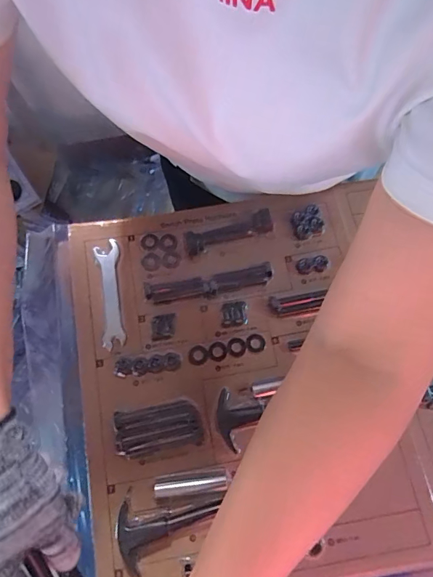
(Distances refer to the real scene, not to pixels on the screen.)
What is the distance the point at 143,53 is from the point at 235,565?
33.6 cm

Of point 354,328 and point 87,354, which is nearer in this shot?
point 354,328

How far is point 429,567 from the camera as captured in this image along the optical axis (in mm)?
369

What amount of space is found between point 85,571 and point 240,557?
0.167 metres

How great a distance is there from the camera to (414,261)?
9.11 inches

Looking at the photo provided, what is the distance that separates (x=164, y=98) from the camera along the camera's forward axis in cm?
29.2

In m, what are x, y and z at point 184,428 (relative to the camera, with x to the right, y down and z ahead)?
(-0.031, 0.133, 0.392)

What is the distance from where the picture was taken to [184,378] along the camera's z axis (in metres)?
0.416

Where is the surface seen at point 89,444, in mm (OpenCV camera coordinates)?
(-121, 148, 392)

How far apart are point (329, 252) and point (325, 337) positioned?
21.2 cm

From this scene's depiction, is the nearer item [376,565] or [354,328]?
[354,328]

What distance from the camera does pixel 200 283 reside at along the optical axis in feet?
1.436

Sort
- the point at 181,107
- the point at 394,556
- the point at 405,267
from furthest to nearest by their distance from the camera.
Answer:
the point at 394,556 → the point at 181,107 → the point at 405,267

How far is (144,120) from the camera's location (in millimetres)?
319

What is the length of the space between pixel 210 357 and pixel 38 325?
17.7cm

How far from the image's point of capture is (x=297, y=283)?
456 millimetres

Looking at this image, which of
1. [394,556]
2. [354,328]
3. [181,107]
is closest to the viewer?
[354,328]

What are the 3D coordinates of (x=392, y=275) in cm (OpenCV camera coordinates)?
(10.3, -0.7, 24.0)

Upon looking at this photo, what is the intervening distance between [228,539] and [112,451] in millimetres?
156

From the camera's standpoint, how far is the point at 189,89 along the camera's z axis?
280mm

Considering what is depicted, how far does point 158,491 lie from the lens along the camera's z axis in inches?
14.83

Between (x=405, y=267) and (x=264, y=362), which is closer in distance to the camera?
(x=405, y=267)

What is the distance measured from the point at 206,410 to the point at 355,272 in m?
0.216
